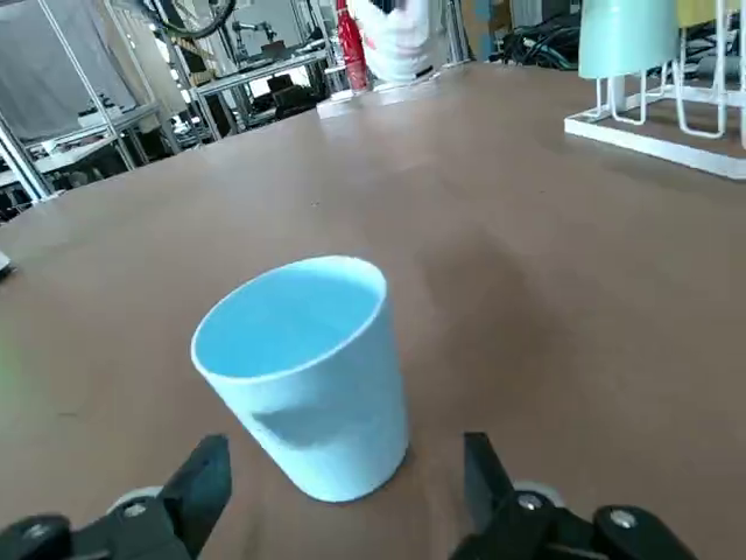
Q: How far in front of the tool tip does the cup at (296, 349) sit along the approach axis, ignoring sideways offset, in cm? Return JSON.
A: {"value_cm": 5.3}
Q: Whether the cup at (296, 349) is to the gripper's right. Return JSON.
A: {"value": false}
